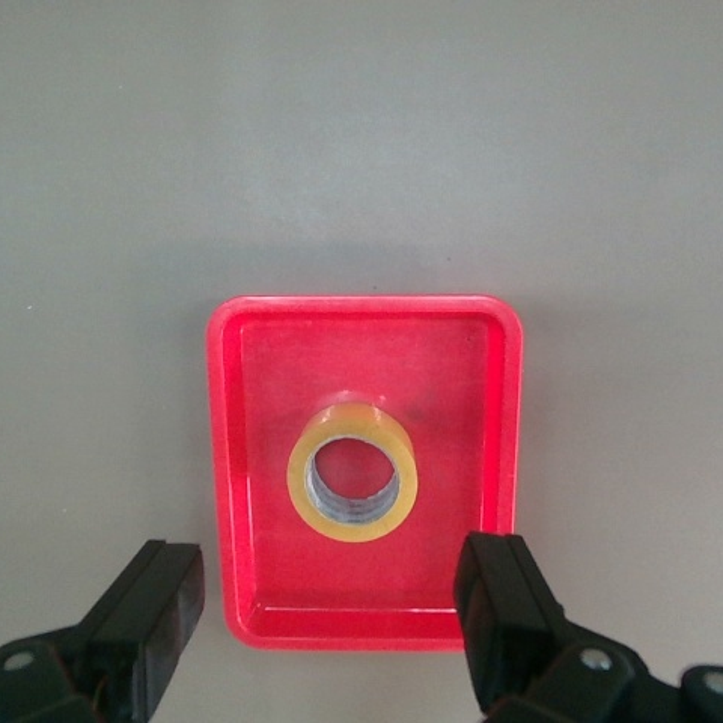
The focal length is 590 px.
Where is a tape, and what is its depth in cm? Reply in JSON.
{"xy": [342, 518], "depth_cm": 50.8}
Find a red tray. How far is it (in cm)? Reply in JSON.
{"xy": [436, 360], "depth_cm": 51.7}
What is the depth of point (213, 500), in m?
0.553
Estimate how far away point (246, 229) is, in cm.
50.1
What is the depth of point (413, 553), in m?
0.556
